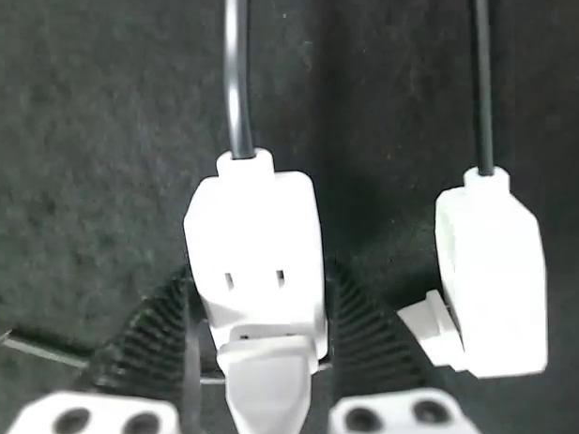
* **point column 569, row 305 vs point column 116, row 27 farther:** Point column 569, row 305.
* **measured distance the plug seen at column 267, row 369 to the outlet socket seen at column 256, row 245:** 32 millimetres.
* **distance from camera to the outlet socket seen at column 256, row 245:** 95 millimetres.
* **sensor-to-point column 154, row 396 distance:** 80 millimetres.
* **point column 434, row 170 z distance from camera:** 123 millimetres.
